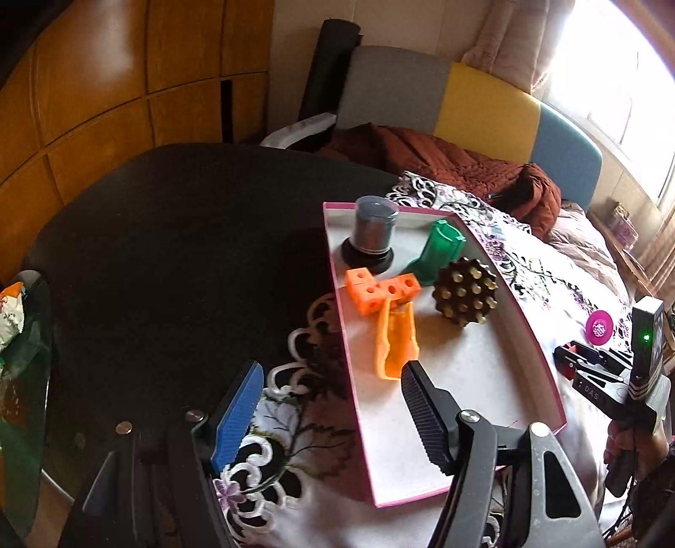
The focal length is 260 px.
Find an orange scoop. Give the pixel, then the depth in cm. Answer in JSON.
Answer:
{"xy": [394, 342], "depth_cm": 19.4}

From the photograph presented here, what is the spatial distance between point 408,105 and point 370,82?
0.169m

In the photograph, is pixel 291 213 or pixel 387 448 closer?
pixel 387 448

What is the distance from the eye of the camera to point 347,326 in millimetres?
218

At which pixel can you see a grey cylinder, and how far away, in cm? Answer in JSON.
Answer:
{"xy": [373, 229], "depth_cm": 23.3}

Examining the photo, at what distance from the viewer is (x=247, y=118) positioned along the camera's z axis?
0.994 meters

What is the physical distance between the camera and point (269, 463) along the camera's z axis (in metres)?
0.142

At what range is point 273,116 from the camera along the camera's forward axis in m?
1.147

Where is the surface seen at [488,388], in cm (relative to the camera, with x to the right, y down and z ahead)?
(13.8, 8.2, 18.8)

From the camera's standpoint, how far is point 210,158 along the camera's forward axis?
445mm

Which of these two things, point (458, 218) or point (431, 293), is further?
point (458, 218)

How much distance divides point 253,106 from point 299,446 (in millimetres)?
1371

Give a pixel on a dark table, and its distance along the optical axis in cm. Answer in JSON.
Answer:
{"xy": [168, 252], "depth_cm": 25.9}

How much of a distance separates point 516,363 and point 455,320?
8.4 centimetres

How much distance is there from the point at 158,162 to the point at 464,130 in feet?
3.128

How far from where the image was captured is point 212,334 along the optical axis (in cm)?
20.2

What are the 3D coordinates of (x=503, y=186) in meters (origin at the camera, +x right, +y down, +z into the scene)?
(0.485, -0.305, 0.566)

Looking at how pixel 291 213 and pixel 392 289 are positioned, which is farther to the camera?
pixel 291 213

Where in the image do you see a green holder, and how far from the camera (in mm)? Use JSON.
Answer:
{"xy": [438, 251], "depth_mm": 238}

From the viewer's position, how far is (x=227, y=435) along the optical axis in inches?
2.65

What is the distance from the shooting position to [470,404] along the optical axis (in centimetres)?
17.8

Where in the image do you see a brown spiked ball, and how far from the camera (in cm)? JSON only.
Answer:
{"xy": [464, 291], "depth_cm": 20.4}

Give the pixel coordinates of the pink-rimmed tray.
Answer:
(552, 391)
